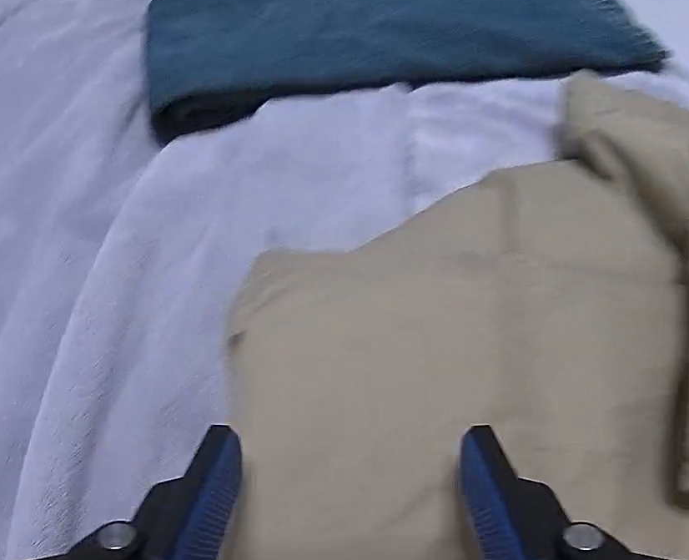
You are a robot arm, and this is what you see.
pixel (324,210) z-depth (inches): 10.2
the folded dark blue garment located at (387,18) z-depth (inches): 14.4
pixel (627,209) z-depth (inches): 8.6
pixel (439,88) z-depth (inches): 13.3
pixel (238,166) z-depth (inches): 11.2
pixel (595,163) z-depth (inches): 9.5
